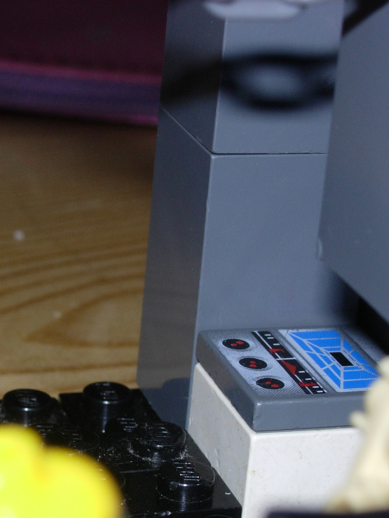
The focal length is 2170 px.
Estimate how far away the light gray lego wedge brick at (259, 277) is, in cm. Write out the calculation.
Opposite edges: (167, 113), (167, 419)
Physical size ≈ 2.9 cm
Size in the image = 419 − 113 = 306 px
Depth = focal length × physical size / size in the image = 2170 × 2.9 / 306 = 20.6 cm
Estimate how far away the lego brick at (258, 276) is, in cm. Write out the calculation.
Opposite edges: (168, 113), (168, 420)
Physical size ≈ 2.9 cm
Size in the image = 420 − 113 = 307 px
Depth = focal length × physical size / size in the image = 2170 × 2.9 / 307 = 20.5 cm
